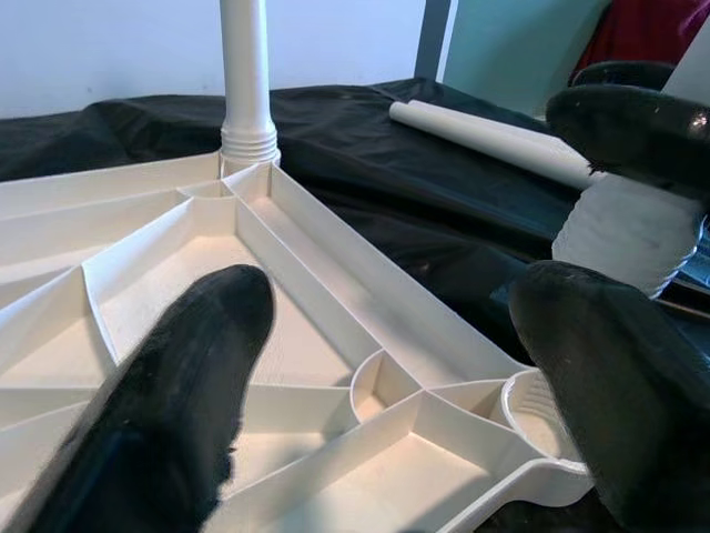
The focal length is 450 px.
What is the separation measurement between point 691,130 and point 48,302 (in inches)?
11.28

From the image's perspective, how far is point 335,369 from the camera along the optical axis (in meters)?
0.238

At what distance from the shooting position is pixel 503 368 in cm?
22.7

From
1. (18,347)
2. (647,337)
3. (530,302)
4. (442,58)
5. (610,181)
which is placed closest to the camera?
(647,337)

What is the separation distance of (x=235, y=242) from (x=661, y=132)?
274 mm

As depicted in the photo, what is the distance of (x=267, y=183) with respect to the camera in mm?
371

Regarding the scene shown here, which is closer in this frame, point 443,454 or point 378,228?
point 443,454

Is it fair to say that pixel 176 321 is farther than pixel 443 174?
No

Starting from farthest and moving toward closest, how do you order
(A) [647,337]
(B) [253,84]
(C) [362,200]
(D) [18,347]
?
(C) [362,200]
(B) [253,84]
(D) [18,347]
(A) [647,337]

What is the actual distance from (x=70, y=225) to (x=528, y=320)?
11.56 inches

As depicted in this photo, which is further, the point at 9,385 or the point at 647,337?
the point at 9,385

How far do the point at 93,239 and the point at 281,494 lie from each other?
0.218 metres

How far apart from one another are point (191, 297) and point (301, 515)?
0.135m

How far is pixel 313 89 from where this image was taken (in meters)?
0.757

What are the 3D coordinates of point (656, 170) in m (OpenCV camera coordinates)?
(0.090, -0.029, 0.138)

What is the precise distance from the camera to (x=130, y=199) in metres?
0.310

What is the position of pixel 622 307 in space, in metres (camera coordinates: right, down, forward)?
(0.042, 0.007, 0.072)

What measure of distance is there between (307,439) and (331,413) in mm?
15

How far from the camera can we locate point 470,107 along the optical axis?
0.784 m

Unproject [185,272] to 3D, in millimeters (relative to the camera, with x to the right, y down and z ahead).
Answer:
(-116, 5, 298)

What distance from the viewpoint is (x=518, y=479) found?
0.178 m

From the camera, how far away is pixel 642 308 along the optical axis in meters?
0.071

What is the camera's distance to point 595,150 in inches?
5.81
